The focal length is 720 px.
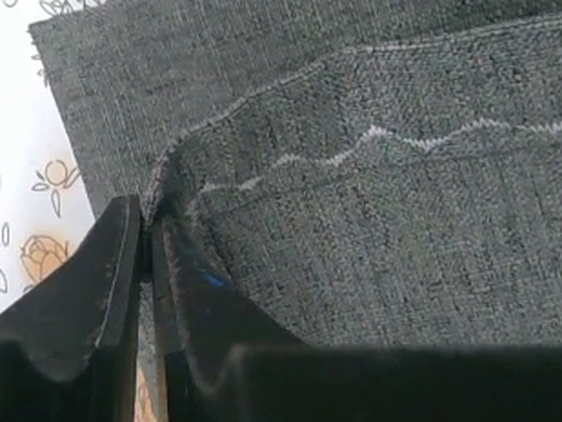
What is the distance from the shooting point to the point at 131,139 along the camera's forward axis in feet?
0.608

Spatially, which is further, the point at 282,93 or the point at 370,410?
the point at 282,93

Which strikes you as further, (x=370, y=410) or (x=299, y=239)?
(x=299, y=239)

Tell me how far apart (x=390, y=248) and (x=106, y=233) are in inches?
3.02

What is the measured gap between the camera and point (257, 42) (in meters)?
0.169

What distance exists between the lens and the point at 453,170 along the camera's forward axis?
0.163 m

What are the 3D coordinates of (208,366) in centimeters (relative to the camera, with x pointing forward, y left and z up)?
(7.0, 0.7, -1.5)

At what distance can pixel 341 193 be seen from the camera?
0.168 m

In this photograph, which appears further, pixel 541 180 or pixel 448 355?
pixel 541 180

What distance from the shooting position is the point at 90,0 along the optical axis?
19.4cm

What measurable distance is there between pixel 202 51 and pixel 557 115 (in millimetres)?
79

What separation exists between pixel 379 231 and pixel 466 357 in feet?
0.445

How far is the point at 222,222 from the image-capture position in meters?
0.170

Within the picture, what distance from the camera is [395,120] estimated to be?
15.8cm

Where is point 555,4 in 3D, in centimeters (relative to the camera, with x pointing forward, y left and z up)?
(16.2, -5.9, 4.5)

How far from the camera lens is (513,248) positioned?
6.61 inches

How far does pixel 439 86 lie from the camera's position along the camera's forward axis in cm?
15.4

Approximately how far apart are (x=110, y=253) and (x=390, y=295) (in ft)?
0.285

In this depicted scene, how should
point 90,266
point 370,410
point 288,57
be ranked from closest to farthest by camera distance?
point 370,410 < point 90,266 < point 288,57

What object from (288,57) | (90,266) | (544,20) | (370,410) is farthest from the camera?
(288,57)

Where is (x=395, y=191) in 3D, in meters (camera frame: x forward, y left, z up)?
(0.167, -0.025, 0.005)

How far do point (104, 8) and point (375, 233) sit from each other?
0.284 feet

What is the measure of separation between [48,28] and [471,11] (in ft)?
0.344
